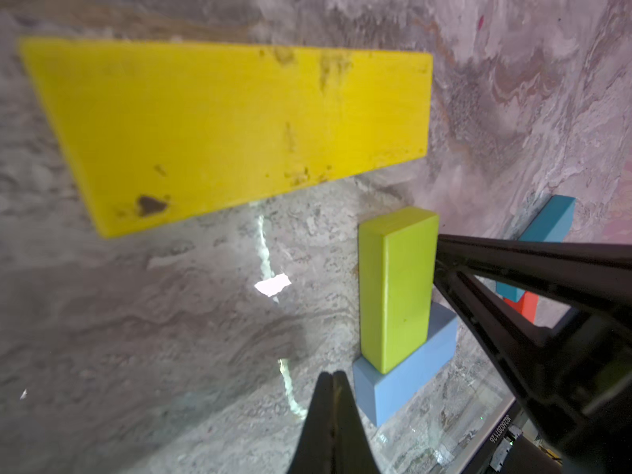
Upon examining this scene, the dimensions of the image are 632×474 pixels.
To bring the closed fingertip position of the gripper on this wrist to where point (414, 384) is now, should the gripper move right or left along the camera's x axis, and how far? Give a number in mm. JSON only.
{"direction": "right", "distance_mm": 42}

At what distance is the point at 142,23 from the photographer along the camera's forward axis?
0.054 m

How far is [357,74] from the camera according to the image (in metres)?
0.065

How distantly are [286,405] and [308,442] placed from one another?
0.148ft

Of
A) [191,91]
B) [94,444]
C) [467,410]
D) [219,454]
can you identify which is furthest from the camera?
[467,410]

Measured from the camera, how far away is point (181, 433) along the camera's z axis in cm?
8.5

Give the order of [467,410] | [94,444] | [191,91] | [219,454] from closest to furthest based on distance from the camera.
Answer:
[191,91] → [94,444] → [219,454] → [467,410]

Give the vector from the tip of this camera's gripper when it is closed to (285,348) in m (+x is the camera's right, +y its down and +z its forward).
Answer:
(-0.017, -0.011, 0.002)

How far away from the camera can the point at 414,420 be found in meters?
0.179

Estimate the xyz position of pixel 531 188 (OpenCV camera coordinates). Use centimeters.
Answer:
(15.3, -3.2, 17.8)

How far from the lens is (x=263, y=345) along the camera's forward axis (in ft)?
0.300

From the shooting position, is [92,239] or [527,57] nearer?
[92,239]

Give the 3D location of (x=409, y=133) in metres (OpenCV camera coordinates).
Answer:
(0.029, -0.030, 0.080)

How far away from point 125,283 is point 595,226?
492mm

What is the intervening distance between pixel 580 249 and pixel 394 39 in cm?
10.0

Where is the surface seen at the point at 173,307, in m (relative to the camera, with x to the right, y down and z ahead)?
(-0.037, 0.017, 0.073)

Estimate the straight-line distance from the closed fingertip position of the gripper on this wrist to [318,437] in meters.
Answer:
0.030

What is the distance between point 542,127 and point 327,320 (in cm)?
18.2

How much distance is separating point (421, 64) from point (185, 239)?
0.080 metres

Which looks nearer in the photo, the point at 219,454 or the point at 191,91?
the point at 191,91

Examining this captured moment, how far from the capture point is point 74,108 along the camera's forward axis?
4.2 centimetres

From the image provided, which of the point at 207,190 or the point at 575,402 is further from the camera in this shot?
the point at 575,402

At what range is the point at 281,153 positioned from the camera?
6.1 cm

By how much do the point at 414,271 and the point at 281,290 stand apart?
5.2 centimetres

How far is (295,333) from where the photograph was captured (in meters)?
0.098

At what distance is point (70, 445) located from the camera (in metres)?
0.069

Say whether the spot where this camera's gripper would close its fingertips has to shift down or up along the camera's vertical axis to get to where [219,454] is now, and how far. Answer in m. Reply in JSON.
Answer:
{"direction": "down", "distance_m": 0.021}
